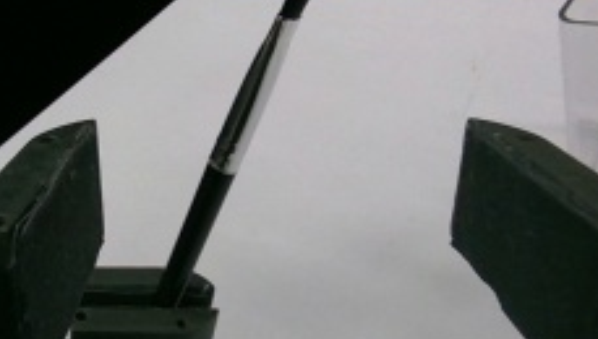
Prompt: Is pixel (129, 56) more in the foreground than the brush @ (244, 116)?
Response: no

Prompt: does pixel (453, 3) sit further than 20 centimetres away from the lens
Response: yes

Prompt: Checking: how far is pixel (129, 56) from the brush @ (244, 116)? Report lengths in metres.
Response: Approximately 0.451 metres.

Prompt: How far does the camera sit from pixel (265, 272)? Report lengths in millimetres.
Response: It's 298 millimetres away.

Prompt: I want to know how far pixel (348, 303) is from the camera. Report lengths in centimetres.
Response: Somewhere near 27.1 centimetres.

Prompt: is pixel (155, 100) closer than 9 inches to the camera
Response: no

